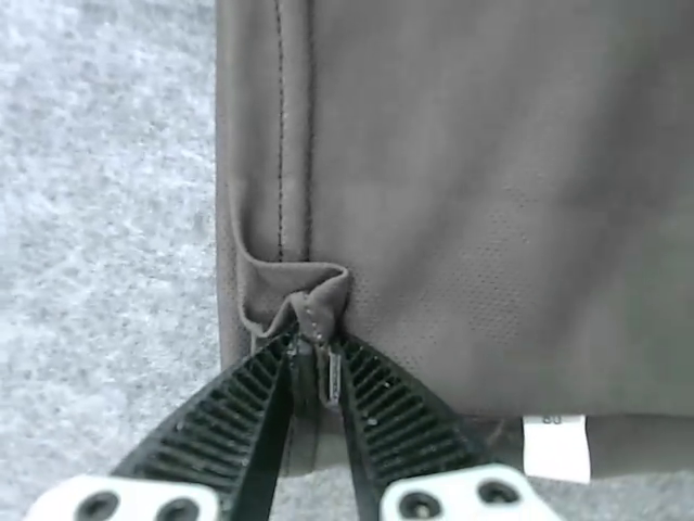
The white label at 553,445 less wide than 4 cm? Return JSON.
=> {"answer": true}
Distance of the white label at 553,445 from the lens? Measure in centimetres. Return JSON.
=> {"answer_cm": 12.6}
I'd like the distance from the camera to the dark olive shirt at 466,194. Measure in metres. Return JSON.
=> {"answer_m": 0.113}
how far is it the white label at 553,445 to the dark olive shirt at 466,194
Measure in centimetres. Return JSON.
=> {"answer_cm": 6.8}
